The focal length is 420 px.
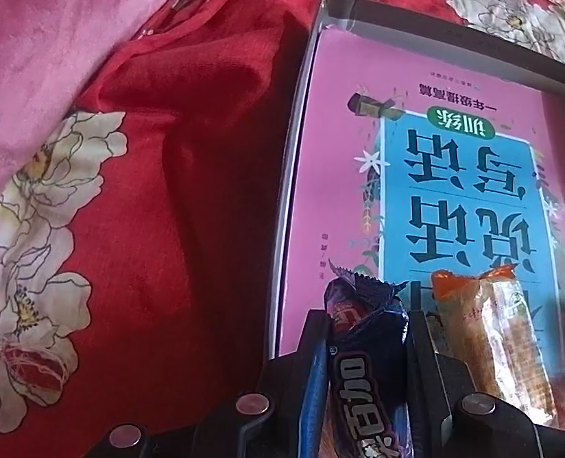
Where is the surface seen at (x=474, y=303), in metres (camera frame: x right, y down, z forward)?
(0.072, 0.029, 0.146)

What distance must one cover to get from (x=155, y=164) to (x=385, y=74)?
16.0 cm

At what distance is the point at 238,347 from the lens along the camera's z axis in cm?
19.2

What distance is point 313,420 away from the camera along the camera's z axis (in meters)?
0.084

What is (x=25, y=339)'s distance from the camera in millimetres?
178

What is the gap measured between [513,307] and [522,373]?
0.087ft

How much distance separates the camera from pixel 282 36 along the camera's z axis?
0.255 metres

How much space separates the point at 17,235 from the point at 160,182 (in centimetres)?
9.3

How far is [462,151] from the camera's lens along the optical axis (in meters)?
0.249

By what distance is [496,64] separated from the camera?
0.280 meters

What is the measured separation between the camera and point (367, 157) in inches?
9.38

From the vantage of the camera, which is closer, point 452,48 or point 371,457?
point 371,457

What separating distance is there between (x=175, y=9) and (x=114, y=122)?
0.351ft

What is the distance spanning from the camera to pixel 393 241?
217 mm

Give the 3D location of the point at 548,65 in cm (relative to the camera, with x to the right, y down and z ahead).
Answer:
(20.8, -13.3, 27.2)

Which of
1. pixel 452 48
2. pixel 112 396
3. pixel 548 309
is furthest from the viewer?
pixel 452 48

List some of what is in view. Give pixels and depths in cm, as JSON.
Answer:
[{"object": "orange pack", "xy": [491, 341], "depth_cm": 13.9}, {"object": "blue bar", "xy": [372, 396], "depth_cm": 9.9}]

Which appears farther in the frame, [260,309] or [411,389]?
[260,309]
